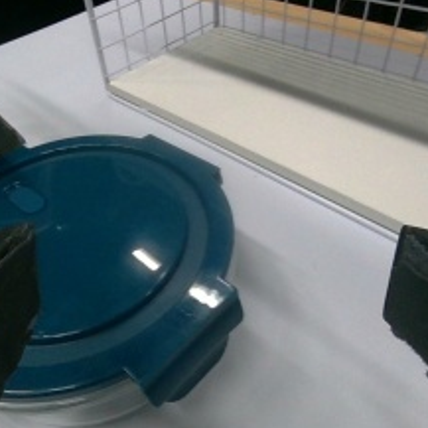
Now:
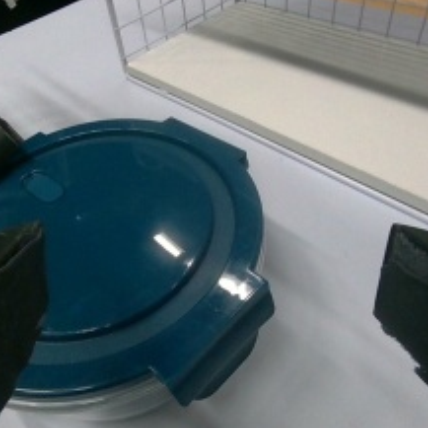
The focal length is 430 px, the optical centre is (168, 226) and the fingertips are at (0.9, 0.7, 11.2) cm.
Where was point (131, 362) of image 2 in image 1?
[107, 363]
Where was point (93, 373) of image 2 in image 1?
[70, 374]
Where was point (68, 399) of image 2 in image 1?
[45, 399]
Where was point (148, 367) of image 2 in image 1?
[123, 369]
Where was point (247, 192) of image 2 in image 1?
[220, 206]
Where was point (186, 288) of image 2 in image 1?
[160, 295]
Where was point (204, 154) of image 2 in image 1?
[180, 170]
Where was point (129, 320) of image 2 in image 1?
[105, 324]
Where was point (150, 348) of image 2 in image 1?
[126, 350]
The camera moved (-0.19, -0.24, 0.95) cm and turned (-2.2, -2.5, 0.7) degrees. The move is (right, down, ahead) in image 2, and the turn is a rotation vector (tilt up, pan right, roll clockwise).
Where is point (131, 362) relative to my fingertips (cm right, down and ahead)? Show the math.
Match in image 1: (107, 363)
Lens distortion: small
Without the rotation = (107, 363) rotated by (2.2, 2.5, -0.7) degrees = (128, 345)
Parallax in y = 345 − 362 = -17 px
Pixels from centre = 345 − 226 = 119 px
Depth = (focal length × move down − pixels from centre × move ahead) ÷ parallax = (430 × (-0.24) − 119 × 0.95) ÷ (-17) = (-103.2 − 113.05) ÷ (-17) = -216.25 ÷ (-17) = 12.7 cm
Right of the camera = (x − centre x) × depth ÷ focal length = (131 − 168) × 12.7 ÷ 430 = -1.1 cm
Down from the camera = (y − centre y) × depth ÷ focal length = (362 − 226) × 12.7 ÷ 430 = 4.0 cm
From the fingertips = (right, down, depth) − fingertips = (-1.1, 4.0, 12.7) − (0.9, 0.7, 11.2) = (-2.0, 3.3, 1.5) cm
Would the fingertips close on that exact spot? no
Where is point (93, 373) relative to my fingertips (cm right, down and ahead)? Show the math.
Match in image 1: (70, 374)
Lens distortion: small
Without the rotation = (70, 374) rotated by (2.2, 2.5, -0.7) degrees = (92, 356)
Parallax in y = 356 − 373 = -17 px
Pixels from centre = 356 − 226 = 130 px
Depth = (focal length × move down − pixels from centre × move ahead) ÷ parallax = (430 × (-0.24) − 130 × 0.95) ÷ (-17) = (-103.2 − 123.5) ÷ (-17) = -226.7 ÷ (-17) = 13.3 cm
Right of the camera = (x − centre x) × depth ÷ focal length = (93 − 168) × 13.3 ÷ 430 = -2.3 cm
Down from the camera = (y − centre y) × depth ÷ focal length = (373 − 226) × 13.3 ÷ 430 = 4.5 cm
From the fingertips = (right, down, depth) − fingertips = (-2.3, 4.5, 13.3) − (0.9, 0.7, 11.2) = (-3.2, 3.8, 2.1) cm
Would the fingertips close on that exact spot? no
